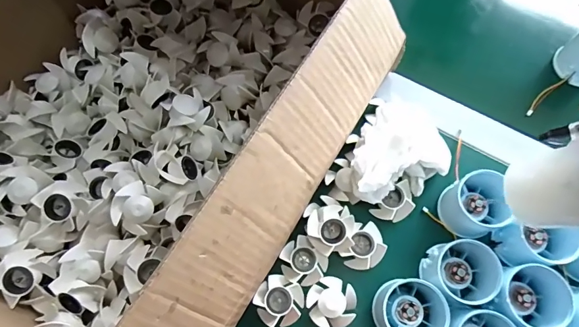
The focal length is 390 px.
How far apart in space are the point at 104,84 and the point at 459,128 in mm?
374

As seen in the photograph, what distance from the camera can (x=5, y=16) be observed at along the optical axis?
36.2 cm

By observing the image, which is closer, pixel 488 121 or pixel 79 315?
pixel 79 315

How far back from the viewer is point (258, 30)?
411 mm

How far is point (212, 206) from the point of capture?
0.27 meters

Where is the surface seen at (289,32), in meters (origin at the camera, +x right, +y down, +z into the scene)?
(0.000, -0.139, 0.411)

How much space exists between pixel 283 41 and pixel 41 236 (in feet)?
0.95

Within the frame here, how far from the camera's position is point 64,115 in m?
0.38

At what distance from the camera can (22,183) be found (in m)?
0.34

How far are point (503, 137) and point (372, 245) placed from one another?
185 millimetres

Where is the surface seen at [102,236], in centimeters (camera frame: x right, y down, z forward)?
(-16.8, 6.5, 34.6)

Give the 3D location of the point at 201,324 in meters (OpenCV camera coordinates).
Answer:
(-0.064, 0.117, 0.280)

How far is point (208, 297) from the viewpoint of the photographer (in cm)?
28.2

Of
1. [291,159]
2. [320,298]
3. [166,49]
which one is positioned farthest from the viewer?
[166,49]

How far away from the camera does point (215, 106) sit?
385 millimetres

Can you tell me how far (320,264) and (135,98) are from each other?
0.786 feet

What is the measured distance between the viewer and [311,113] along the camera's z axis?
31.8 centimetres

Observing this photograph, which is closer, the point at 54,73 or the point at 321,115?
the point at 321,115

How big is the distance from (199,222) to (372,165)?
0.558 feet

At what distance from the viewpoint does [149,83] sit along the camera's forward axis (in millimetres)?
365

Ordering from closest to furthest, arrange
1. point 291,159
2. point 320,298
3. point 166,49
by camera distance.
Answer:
1. point 291,159
2. point 320,298
3. point 166,49

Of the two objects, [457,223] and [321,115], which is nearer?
[321,115]
